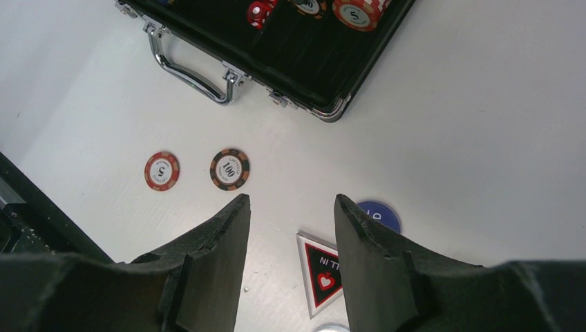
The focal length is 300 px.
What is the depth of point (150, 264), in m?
0.07
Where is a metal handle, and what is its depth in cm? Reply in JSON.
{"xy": [155, 30], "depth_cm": 28.4}
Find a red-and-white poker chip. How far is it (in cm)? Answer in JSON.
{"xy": [162, 169], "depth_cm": 30.3}
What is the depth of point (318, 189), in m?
0.26
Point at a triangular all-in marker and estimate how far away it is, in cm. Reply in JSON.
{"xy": [318, 256], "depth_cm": 25.4}
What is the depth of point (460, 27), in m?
0.25
